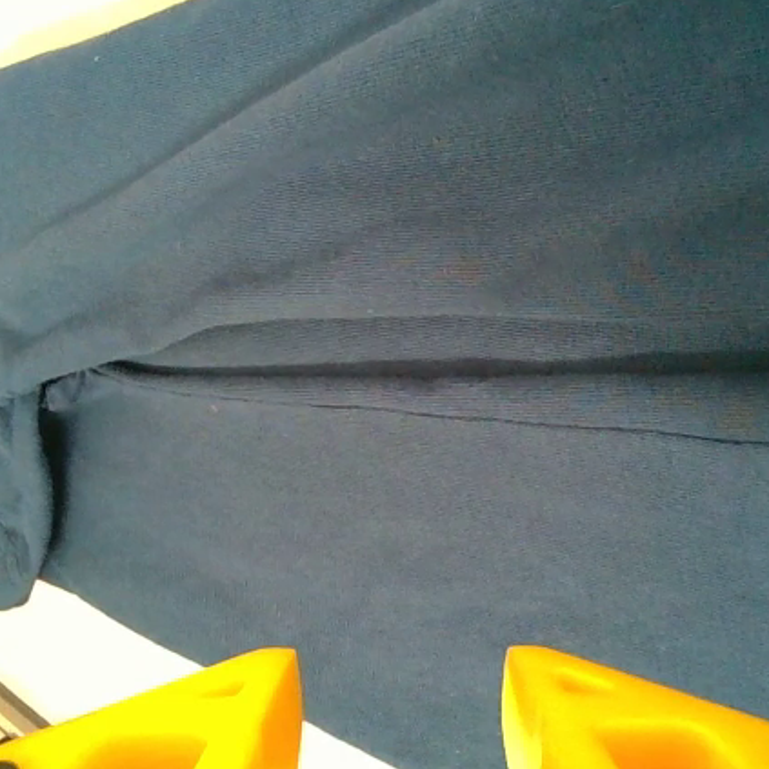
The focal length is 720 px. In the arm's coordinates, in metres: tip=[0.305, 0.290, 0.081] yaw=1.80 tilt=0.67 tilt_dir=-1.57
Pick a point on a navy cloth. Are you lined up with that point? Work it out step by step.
Navy cloth: pixel (409, 326)
Where the gripper would land if lowered straight down: (606, 502)
Error right in the picture ≈ -0.048 m
Error up in the picture ≈ 0.031 m
Picture right, in the arm's axes = (cos(yaw), sin(yaw)) = (cos(1.80), sin(1.80)) = (-0.227, 0.974)
Picture up, in the arm's axes = (-sin(yaw), cos(yaw)) = (-0.974, -0.227)
Move = error right · picture right + error up · picture up = -0.048 · (-0.227, 0.974) + 0.031 · (-0.974, -0.227) = (-0.019, -0.054) m
New position = tip + move = (0.305, 0.290) + (-0.019, -0.054) = (0.286, 0.236) m
Distance to move = √((-0.019)² + (-0.054)²) = 0.057 m
Lined up (within 0.02 m)? 0.057 ≥ 0.02, so no
